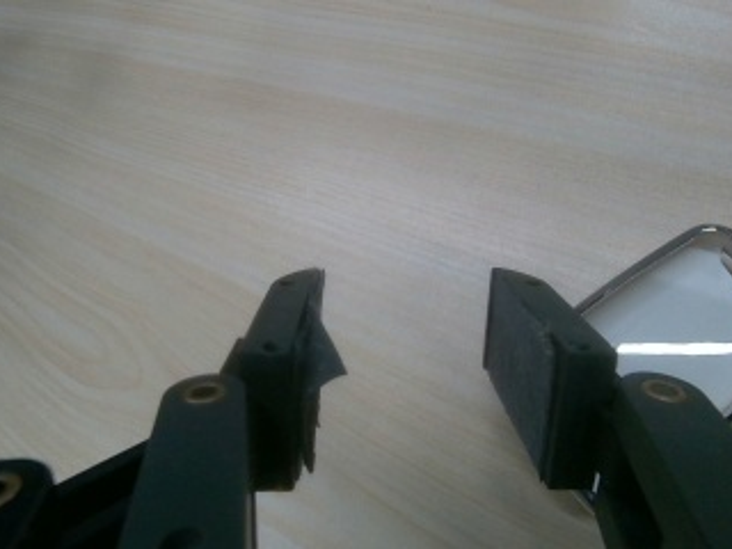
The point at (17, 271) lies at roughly 22.7 centimeters from the camera.
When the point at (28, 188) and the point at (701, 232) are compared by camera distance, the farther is the point at (28, 188).
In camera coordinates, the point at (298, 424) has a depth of 7.7 centimeters.
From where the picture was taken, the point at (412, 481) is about 14.3 centimeters away.
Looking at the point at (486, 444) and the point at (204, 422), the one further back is the point at (486, 444).
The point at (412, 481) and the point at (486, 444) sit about 2.4 centimeters from each other.
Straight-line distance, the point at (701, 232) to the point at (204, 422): 13.3 centimeters.
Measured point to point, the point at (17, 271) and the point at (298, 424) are 21.5 centimeters apart.
